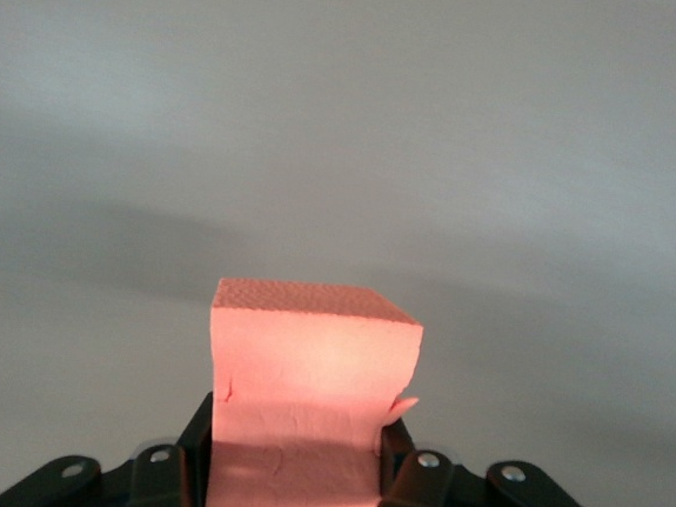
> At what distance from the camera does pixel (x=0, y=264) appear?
37.3 cm.
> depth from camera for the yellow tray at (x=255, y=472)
Yellow tray not found.
